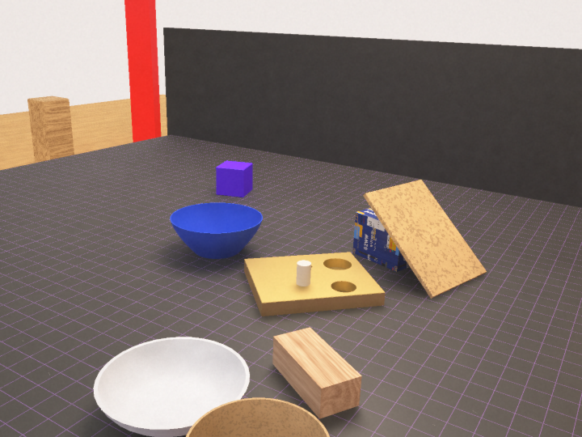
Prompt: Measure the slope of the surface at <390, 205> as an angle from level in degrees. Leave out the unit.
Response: 40

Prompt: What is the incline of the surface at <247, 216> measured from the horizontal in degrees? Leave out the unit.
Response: 63

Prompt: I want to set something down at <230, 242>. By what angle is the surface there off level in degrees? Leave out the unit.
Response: 60

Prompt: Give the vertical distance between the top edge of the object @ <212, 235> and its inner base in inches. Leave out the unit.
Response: 1.6

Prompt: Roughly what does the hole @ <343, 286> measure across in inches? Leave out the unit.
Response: 1.1

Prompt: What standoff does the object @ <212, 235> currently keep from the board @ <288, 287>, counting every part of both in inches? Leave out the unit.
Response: 1.0

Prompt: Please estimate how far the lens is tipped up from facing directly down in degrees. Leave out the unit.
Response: 71

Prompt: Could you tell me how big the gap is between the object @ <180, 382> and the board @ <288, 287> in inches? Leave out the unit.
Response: 4.0

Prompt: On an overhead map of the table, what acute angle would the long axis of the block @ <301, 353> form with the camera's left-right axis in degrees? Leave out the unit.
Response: 62

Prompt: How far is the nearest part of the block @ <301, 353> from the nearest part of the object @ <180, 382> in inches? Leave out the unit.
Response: 1.5

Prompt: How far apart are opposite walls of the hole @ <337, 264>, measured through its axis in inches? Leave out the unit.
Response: 1.3

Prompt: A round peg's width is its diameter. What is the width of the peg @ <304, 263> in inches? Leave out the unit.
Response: 0.6

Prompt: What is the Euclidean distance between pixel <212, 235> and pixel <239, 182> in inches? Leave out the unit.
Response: 11.5

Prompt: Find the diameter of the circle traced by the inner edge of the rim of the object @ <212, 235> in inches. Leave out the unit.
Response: 4.6

